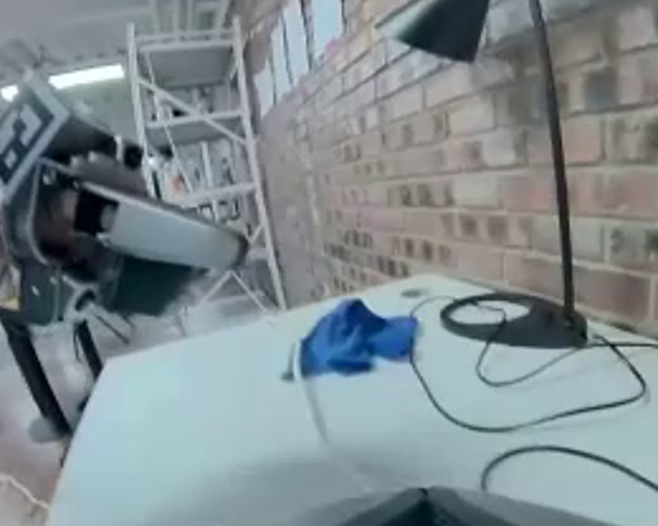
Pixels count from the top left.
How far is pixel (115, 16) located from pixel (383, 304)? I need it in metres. Estimated: 3.526 m.
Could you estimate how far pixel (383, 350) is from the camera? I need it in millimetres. 436 mm from the camera.
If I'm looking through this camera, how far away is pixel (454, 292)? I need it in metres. It's 0.617 m away.
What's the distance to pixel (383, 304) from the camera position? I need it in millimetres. It's roughly 622 mm from the lens.
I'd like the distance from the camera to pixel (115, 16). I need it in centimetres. It's about 277.1 cm away.
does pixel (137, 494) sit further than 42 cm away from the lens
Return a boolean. False
